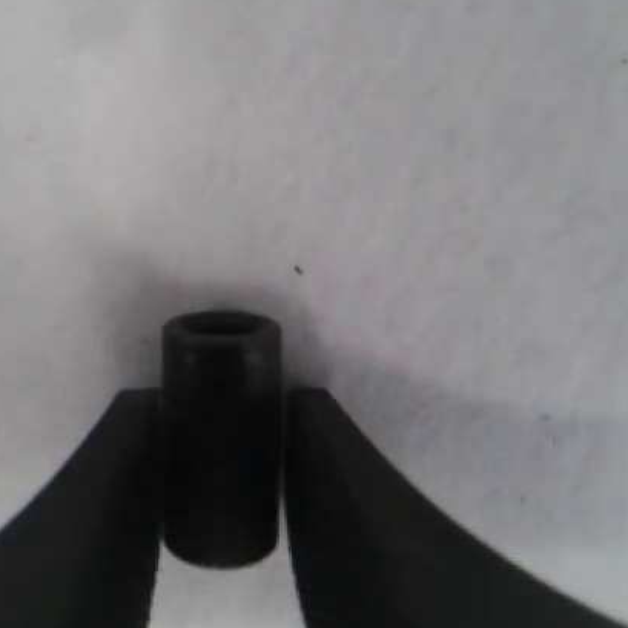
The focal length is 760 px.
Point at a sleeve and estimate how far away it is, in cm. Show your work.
Position in the image: (220, 447)
Endpoints: (222, 310), (222, 568)
Size in pixels = 568 − 310 = 258 px
Actual size ≈ 3.6 cm
Depth = focal length × actual size ÷ size in pixels = 760 × 3.6 ÷ 258 = 10.6 cm
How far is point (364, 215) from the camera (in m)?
0.115
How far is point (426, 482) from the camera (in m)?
0.119
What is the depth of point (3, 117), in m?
0.118
